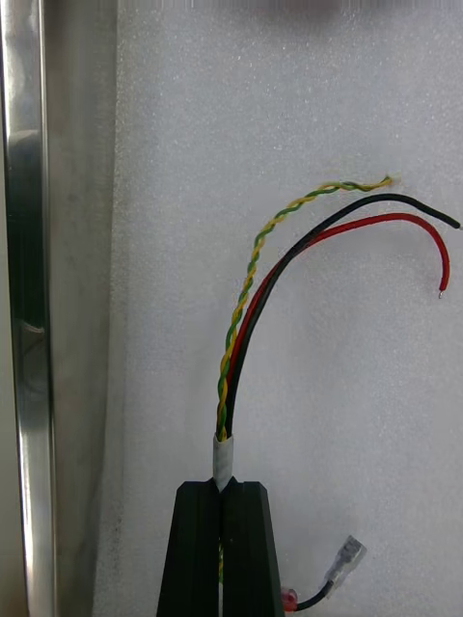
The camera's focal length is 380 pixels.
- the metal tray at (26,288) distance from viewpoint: 10 cm
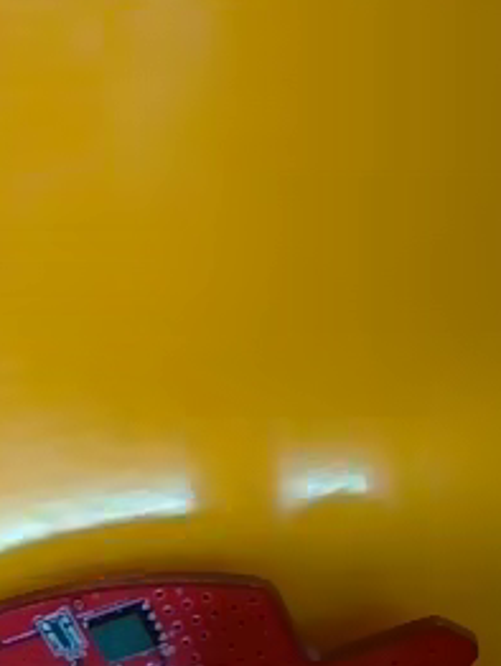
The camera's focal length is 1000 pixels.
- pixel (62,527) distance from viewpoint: 10 cm
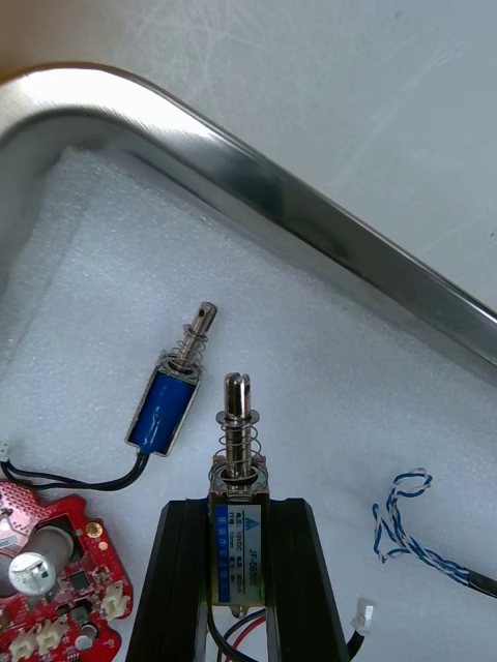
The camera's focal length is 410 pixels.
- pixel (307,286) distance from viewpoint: 13 cm
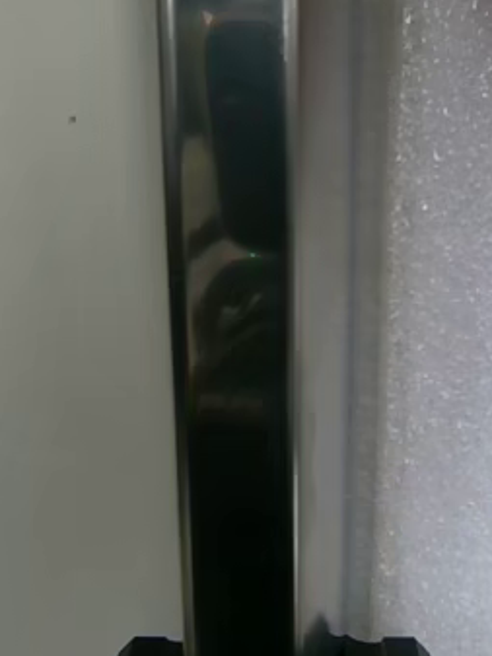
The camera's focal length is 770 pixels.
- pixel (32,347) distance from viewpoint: 11 cm
